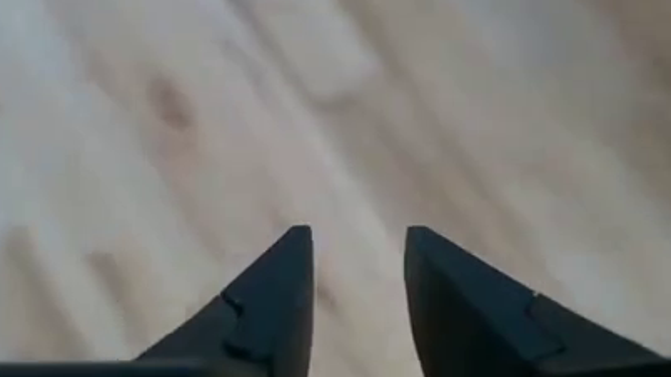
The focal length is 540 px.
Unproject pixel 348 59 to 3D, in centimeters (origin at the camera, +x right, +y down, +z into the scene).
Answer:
(0.6, -6.5, 26.7)

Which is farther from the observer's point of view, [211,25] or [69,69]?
[69,69]

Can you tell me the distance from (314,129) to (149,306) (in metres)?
0.16

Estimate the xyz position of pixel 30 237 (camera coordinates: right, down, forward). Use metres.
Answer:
(-0.212, 0.034, 0.369)

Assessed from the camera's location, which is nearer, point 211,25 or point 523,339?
point 523,339

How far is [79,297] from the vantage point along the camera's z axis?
35.7 cm

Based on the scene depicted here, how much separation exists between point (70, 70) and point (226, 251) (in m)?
0.16

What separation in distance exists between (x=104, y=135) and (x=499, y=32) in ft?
0.79

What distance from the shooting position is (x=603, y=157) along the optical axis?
23.0 centimetres

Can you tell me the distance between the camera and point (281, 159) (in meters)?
0.29

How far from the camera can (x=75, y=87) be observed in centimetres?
33.8

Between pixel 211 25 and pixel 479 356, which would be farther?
pixel 211 25

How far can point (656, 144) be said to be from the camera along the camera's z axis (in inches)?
8.73

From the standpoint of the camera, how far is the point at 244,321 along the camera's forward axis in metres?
0.07

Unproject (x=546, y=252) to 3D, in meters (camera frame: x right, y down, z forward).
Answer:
(0.093, 0.028, 0.244)

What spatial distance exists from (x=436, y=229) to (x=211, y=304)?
20.0 cm

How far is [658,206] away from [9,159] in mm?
389

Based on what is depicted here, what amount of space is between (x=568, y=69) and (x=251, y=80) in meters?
0.16

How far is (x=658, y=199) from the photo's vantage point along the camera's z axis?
224 millimetres

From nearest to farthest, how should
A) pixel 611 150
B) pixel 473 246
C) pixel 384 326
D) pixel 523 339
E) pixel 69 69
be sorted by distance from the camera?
1. pixel 523 339
2. pixel 611 150
3. pixel 473 246
4. pixel 384 326
5. pixel 69 69

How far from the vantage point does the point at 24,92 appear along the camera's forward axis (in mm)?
357

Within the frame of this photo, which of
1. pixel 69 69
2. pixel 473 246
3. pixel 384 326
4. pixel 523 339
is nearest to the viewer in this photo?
pixel 523 339

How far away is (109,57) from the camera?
0.33m
